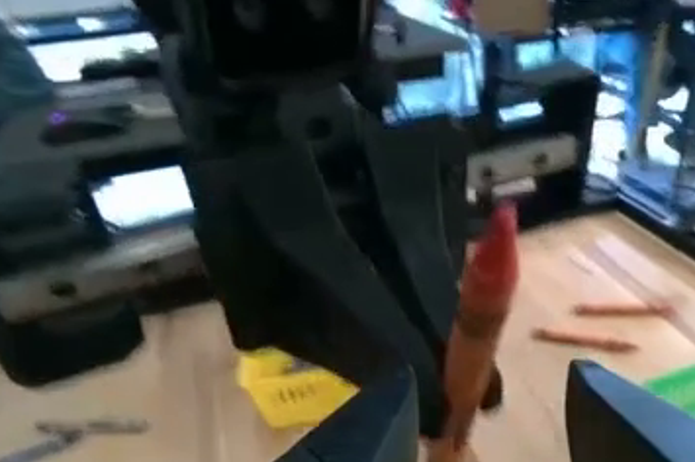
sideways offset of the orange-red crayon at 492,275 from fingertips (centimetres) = left by 0.2
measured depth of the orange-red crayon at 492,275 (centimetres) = 10.3
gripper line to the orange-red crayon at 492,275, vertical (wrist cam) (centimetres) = up by 2.0
